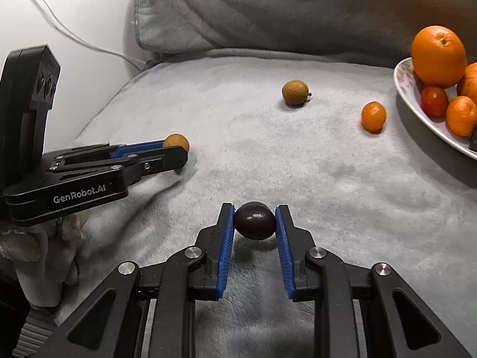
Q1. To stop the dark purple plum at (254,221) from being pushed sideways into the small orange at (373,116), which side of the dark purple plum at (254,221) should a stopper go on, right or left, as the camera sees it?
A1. Right

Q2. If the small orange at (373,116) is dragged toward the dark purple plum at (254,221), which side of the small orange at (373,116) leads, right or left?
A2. Left

